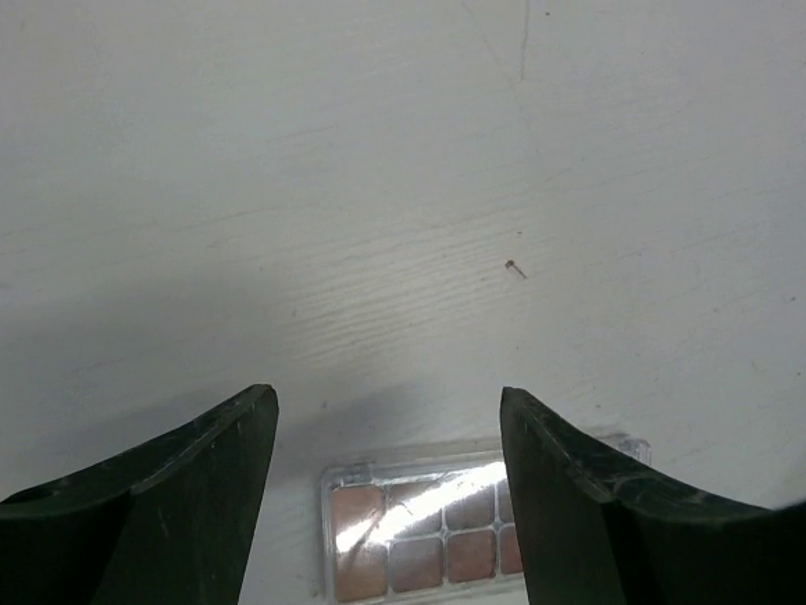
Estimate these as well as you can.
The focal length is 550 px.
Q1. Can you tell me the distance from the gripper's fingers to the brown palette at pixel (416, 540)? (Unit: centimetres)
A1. Around 7.7 cm

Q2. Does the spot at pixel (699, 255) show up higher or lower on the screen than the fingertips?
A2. Higher

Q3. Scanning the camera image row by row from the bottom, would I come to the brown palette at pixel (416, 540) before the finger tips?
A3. Yes

